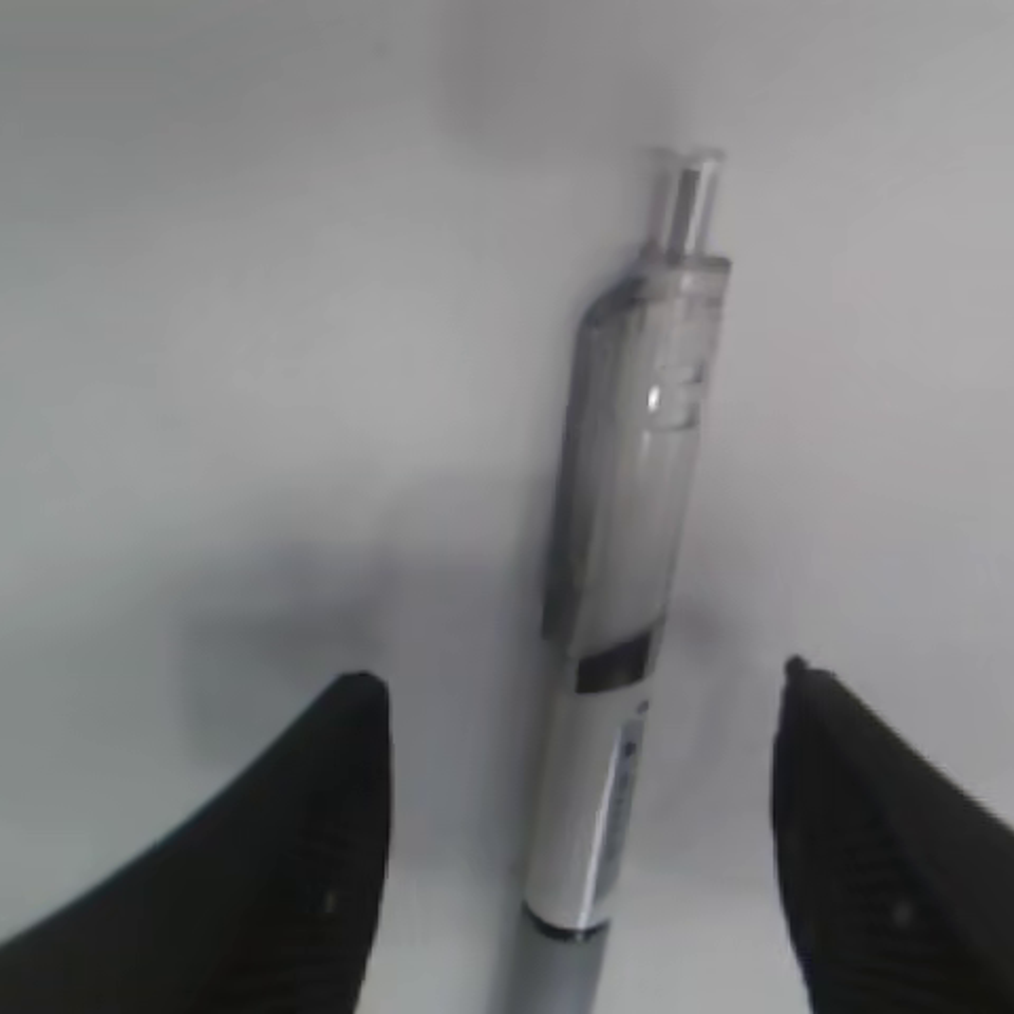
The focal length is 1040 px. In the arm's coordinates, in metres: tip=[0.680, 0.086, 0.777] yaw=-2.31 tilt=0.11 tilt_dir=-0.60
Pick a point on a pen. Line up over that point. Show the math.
Pen: at (632, 573)
Going straight down, the gripper lands at: (582, 736)
Gap right in the picture: about 0.005 m
Gap up in the picture: about 0.020 m
Picture right, in the arm's axes = (cos(yaw), sin(yaw)) = (cos(-2.31), sin(-2.31)) = (-0.674, -0.739)
Picture up, in the arm's axes = (-sin(yaw), cos(yaw)) = (0.739, -0.674)
Move = gap right * picture right + gap up * picture up = 0.005 * (-0.674, -0.739) + 0.020 * (0.739, -0.674) = (0.011, -0.017) m
Target = tip + move = (0.680, 0.086) + (0.011, -0.017) = (0.691, 0.069) m
Distance to move = sqrt(0.011^2 + (-0.017)^2) = 0.02025 m
Already lined up (within 0.02 m)? 0.02025 >= 0.02, so no
